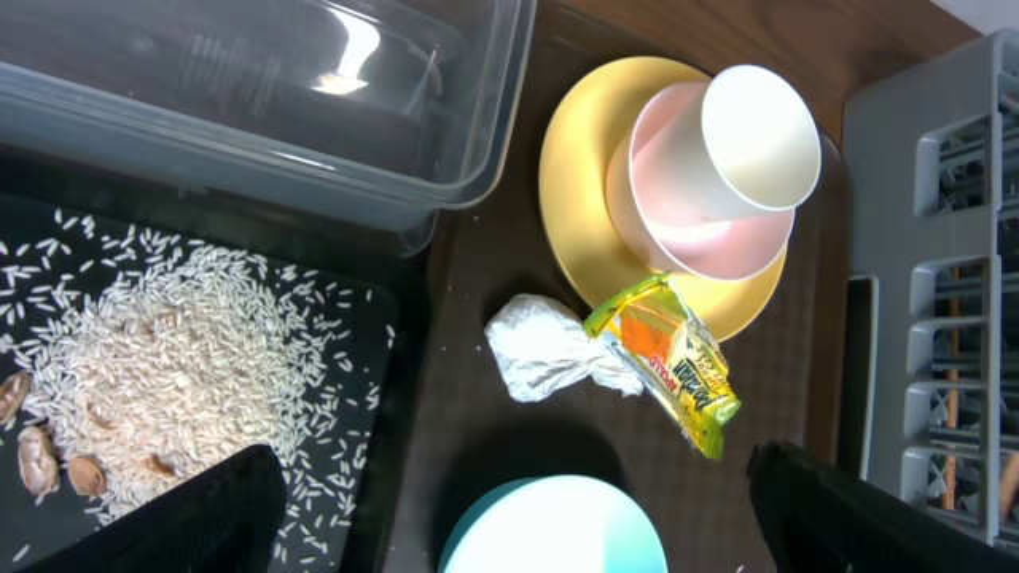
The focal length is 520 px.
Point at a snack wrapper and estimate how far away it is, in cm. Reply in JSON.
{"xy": [645, 323], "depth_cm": 27.5}
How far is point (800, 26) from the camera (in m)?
0.41
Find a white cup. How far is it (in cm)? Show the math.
Position in the image: (726, 167)
Opposite edges: (635, 160), (815, 128)
Apparent size = √((815 - 635)² + (160 - 128)²) = 183 px
Actual size ≈ 9.3 cm
Distance = focal length × actual size / apparent size = 520 × 9.3 / 183 = 26.4 cm
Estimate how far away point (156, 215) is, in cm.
23.6
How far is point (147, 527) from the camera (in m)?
0.06
